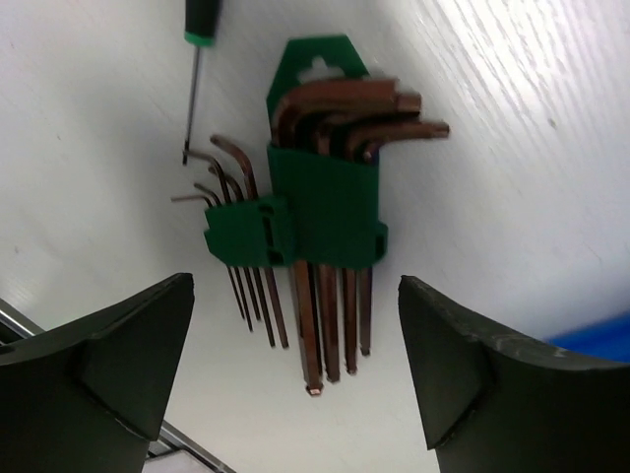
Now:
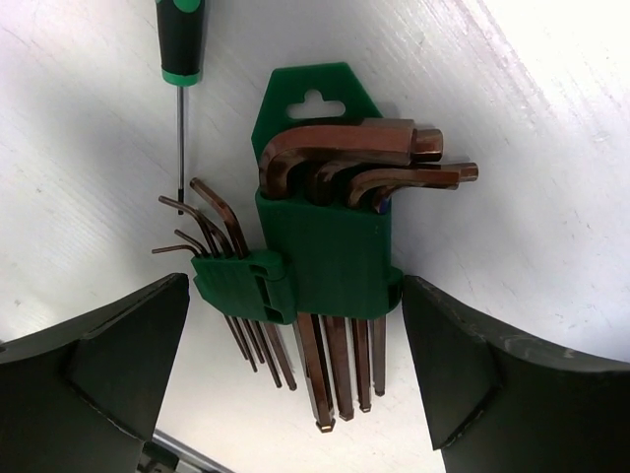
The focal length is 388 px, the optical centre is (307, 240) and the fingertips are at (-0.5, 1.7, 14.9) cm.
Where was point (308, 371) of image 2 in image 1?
[301, 326]
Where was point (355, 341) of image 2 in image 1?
[345, 294]
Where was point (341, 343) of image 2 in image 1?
[331, 297]
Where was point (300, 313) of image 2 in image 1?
[298, 261]
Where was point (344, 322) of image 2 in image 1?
[335, 274]
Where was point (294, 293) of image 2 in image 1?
[295, 237]
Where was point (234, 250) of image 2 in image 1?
[245, 197]
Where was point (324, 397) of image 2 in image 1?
[314, 357]
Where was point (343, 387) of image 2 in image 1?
[331, 347]
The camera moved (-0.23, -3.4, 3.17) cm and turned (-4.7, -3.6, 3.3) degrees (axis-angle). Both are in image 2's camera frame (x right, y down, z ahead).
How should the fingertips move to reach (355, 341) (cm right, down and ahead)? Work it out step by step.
Same point in image 1: (345, 294)
Lens distortion: small
Without the rotation = (345, 294) rotated by (4.7, 3.6, -3.3) degrees = (372, 259)
Disparity in y = 259 − 341 = -82 px
Pixels from centre = 259 − 240 = 19 px
Depth = (focal length × move down − pixels from centre × move ahead) / disparity = (388 × (-3.4) − 19 × 3.17) / (-82) = (-1319.2 − 60.23) / (-82) = -1379.43 / (-82) = 16.8 cm
Right of the camera = (x − centre x) × depth / focal length = (355 − 307) × 16.8 / 388 = 2.1 cm
Down from the camera = (y − centre y) × depth / focal length = (341 − 240) × 16.8 / 388 = 4.4 cm
From the fingertips = (right, down, depth) − fingertips = (2.1, 4.4, 16.8) − (-0.5, 1.7, 14.9) = (2.6, 2.7, 1.9) cm
Between the fingers? no
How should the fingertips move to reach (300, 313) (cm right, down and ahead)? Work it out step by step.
Same point in image 1: (298, 261)
Lens distortion: small
Without the rotation = (298, 261) rotated by (4.7, 3.6, -3.3) degrees = (323, 229)
Disparity in y = 229 − 313 = -84 px
Pixels from centre = 229 − 240 = -11 px
Depth = (focal length × move down − pixels from centre × move ahead) / disparity = (388 × (-3.4) − (-11) × 3.17) / (-84) = (-1319.2 − (-34.87)) / (-84) = -1284.33 / (-84) = 15.3 cm
Right of the camera = (x − centre x) × depth / focal length = (300 − 307) × 15.3 / 388 = -0.3 cm
Down from the camera = (y − centre y) × depth / focal length = (313 − 240) × 15.3 / 388 = 2.9 cm
From the fingertips = (right, down, depth) − fingertips = (-0.3, 2.9, 15.3) − (-0.5, 1.7, 14.9) = (0.2, 1.2, 0.4) cm
Between the fingers? maybe
